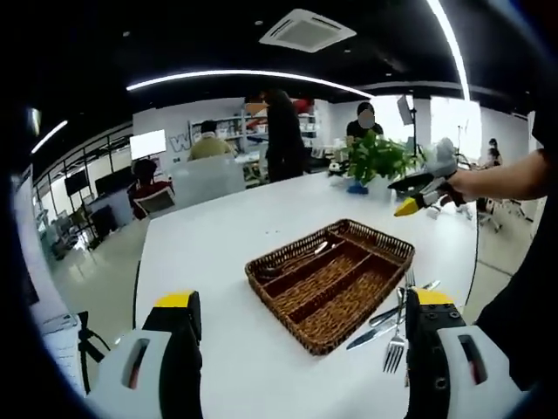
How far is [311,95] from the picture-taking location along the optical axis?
527.3 cm

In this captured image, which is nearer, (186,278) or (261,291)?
(261,291)

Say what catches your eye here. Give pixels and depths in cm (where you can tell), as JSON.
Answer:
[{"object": "brown wicker cutlery basket", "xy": [253, 272]}, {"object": "potted plant", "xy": [376, 157], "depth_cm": 74.7}]

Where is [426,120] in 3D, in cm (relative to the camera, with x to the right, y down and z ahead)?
(368.0, -264.2, 369.4)

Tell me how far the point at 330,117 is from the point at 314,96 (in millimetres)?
1035

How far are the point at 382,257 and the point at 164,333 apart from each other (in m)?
0.422

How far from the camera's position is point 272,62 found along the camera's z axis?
3.135 meters

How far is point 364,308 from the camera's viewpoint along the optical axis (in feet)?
0.859

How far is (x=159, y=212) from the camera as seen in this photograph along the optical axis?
5.067 feet

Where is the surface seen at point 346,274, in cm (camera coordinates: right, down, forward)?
(10.4, 12.2, 35.4)

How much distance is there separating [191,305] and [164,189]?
6.080 ft

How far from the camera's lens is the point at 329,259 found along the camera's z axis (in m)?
0.445

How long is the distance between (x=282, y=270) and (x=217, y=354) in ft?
0.829

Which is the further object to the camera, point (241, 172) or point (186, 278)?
point (241, 172)

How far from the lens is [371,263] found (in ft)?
1.326

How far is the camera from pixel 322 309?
0.323m

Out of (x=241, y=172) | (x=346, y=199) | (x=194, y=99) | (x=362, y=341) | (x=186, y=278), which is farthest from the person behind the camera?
(x=194, y=99)

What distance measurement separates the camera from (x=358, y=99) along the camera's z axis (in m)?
5.059
